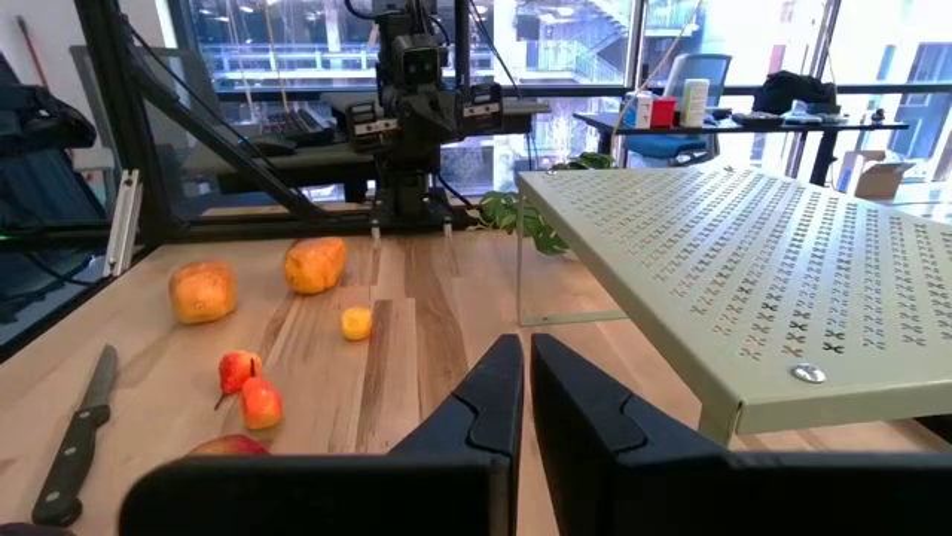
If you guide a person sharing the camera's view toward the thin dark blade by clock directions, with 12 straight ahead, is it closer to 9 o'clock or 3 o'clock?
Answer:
9 o'clock.
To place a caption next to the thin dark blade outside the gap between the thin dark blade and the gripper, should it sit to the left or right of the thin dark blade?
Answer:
Left.
